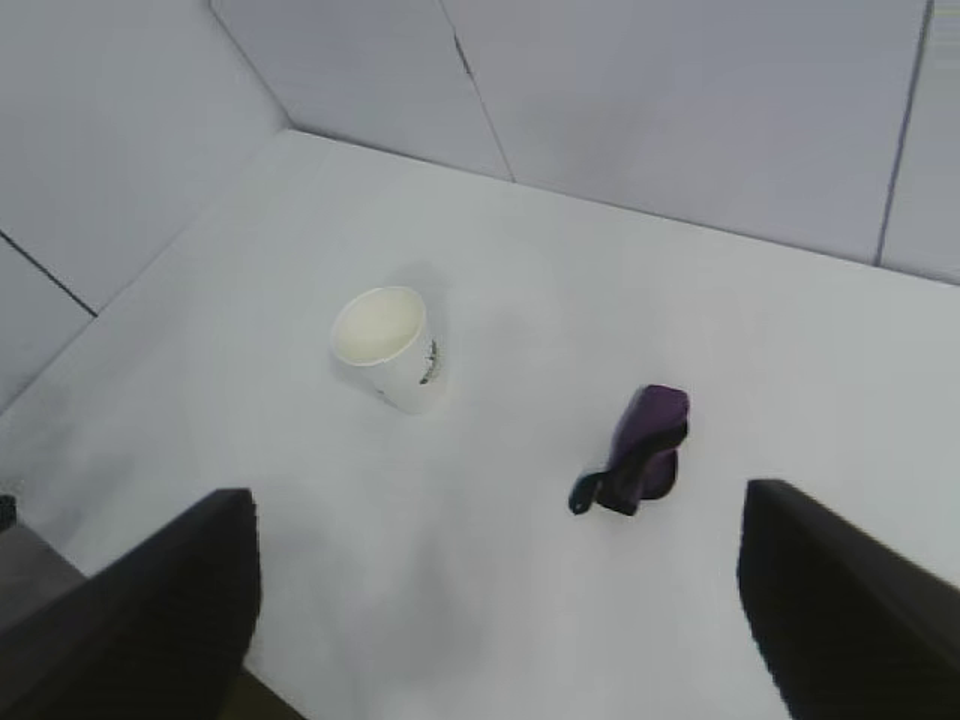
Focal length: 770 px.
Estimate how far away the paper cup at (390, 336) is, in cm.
71.8
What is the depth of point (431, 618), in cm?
60.0
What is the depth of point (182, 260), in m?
0.942
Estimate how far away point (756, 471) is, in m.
0.613
